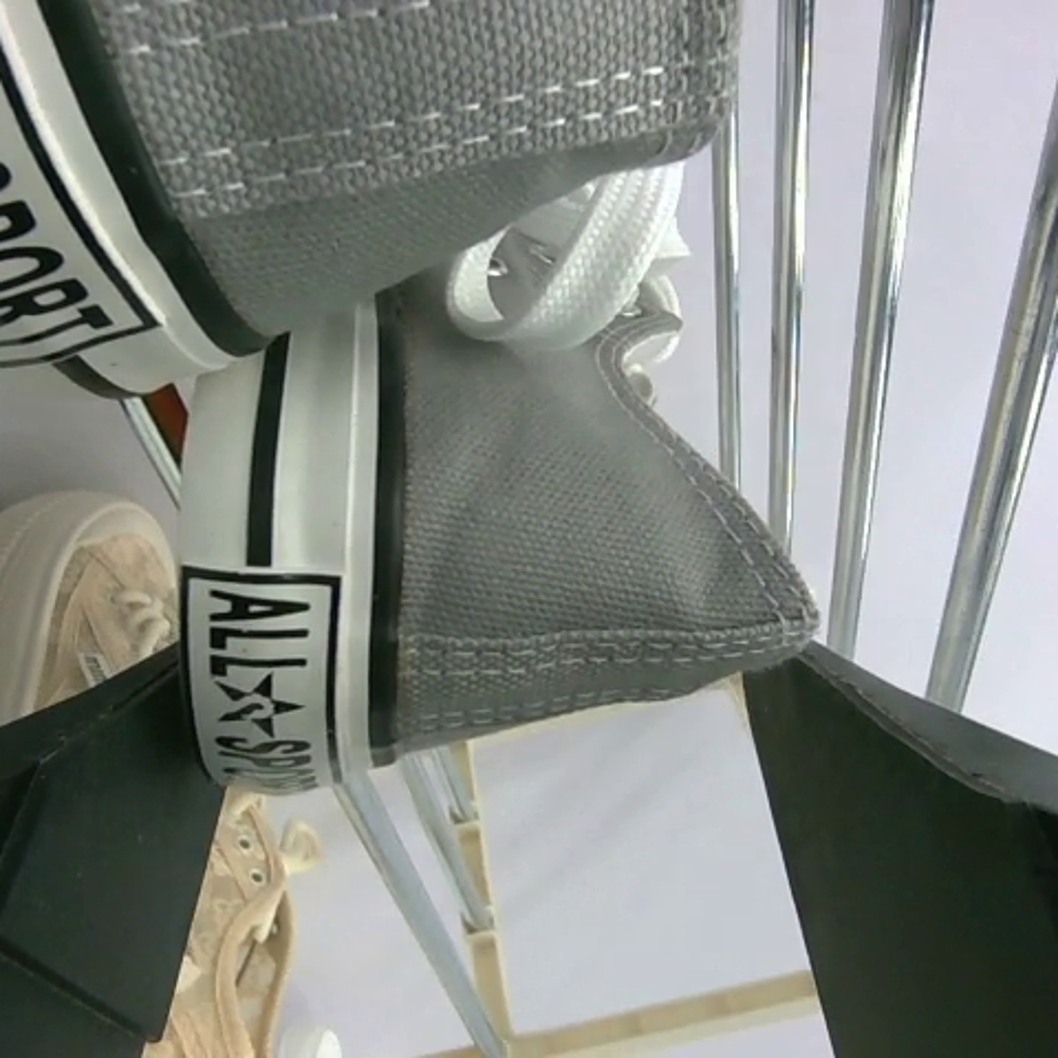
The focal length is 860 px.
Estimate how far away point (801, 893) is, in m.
0.120
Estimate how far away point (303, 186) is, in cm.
7.4
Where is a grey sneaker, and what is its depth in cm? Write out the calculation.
Position in the image: (452, 538)
Endpoints: (183, 579), (692, 452)
Apparent span = √((692 - 183)² + (579 - 452)²) = 525 px
Actual span ≈ 6.9 cm
Distance = focal length · actual span / apparent span = 860 · 6.9 / 525 = 11.3 cm
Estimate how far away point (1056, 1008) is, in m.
0.067
